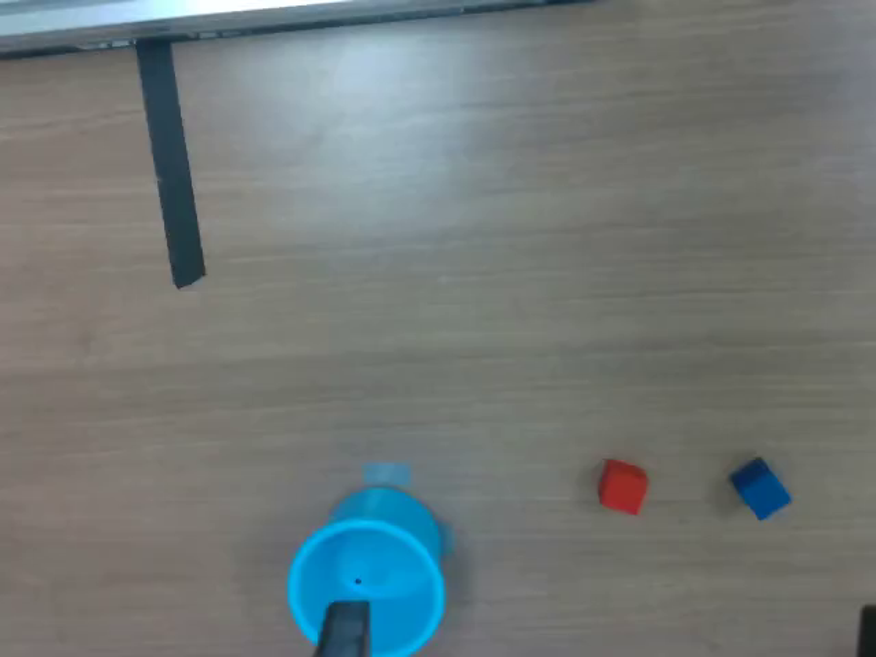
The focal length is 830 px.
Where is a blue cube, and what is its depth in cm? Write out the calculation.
Location: (758, 486)
Opposite edges: (743, 500), (775, 478)
Size in pixels = sqrt((775 - 743)**2 + (500 - 478)**2) = 39 px
True size ~ 2.4 cm
Distance = focal length * true size / size in pixels = 830 * 2.4 / 39 = 51.1 cm
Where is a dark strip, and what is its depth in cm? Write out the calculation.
Location: (153, 54)
Opposite edges: (154, 165), (188, 160)
Size in pixels = sqrt((188 - 154)**2 + (165 - 160)**2) = 34 px
True size ~ 2.3 cm
Distance = focal length * true size / size in pixels = 830 * 2.3 / 34 = 56.1 cm
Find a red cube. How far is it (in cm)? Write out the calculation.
Location: (624, 479)
Opposite edges: (617, 510), (629, 464)
Size in pixels = sqrt((629 - 617)**2 + (510 - 464)**2) = 48 px
True size ~ 3.2 cm
Distance = focal length * true size / size in pixels = 830 * 3.2 / 48 = 55.3 cm
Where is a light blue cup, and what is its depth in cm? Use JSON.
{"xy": [378, 548], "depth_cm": 59.3}
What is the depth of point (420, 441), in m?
0.582
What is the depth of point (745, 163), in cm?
52.4
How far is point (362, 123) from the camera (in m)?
0.539
